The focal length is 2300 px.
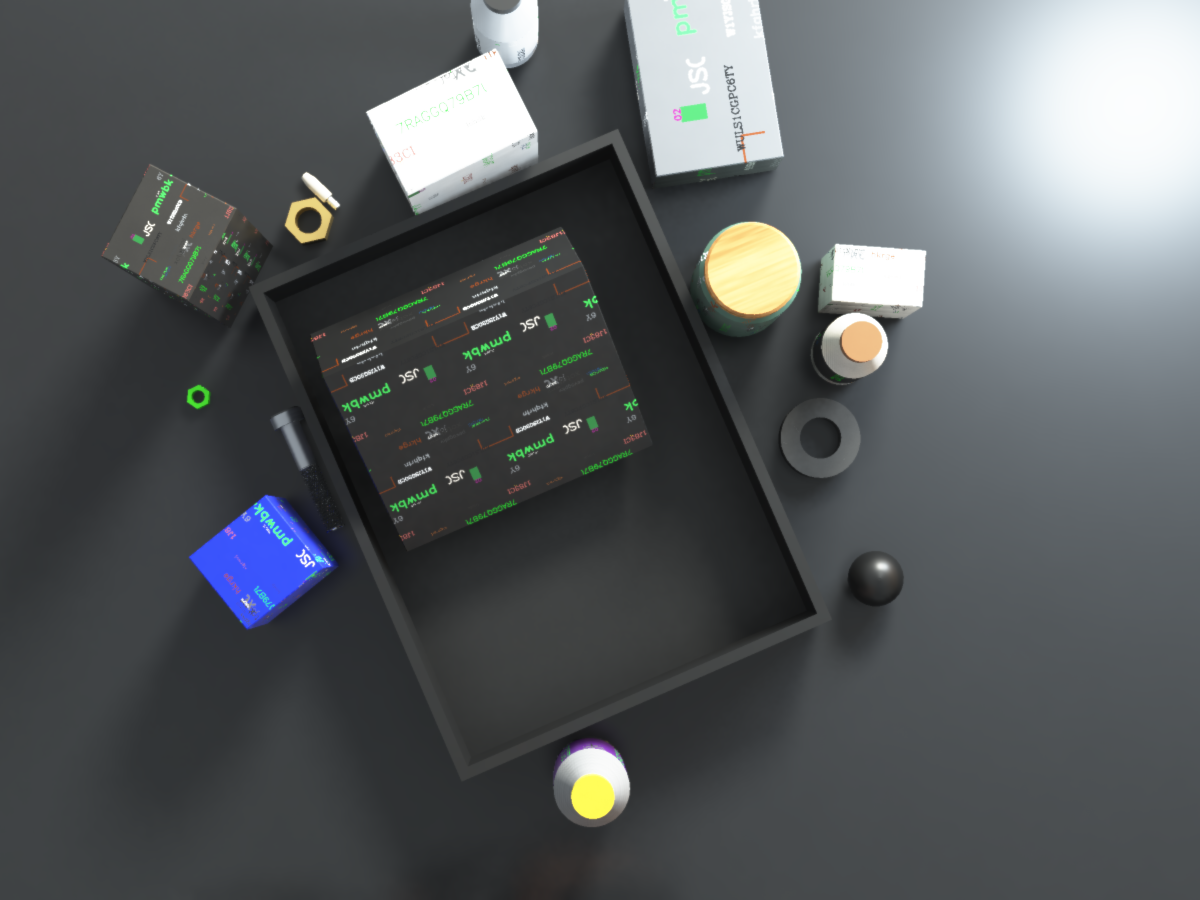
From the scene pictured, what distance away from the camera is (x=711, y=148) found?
1.738 m

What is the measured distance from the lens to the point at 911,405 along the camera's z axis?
1796 mm

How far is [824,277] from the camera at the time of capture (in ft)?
5.794

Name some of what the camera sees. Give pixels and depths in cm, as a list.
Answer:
- box (264, 561): 165.9 cm
- bottle (849, 349): 167.3 cm

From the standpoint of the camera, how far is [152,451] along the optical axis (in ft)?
5.848

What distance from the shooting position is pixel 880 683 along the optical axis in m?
1.787

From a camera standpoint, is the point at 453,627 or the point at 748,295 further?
the point at 453,627

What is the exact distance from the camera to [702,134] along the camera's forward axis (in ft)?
5.702

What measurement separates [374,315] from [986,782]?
0.595m

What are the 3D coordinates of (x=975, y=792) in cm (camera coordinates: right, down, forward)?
(29.1, 26.6, 178.6)

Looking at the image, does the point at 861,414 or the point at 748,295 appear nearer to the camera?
the point at 748,295

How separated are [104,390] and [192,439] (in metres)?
0.078

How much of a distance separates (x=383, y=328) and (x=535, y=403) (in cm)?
12.4

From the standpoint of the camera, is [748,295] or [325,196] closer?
[748,295]

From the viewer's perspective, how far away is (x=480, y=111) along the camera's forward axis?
64.19 inches

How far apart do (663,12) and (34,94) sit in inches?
19.43

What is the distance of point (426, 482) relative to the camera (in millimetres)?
1699

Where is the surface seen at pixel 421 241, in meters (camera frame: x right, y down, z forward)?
(-0.139, -0.162, 1.790)
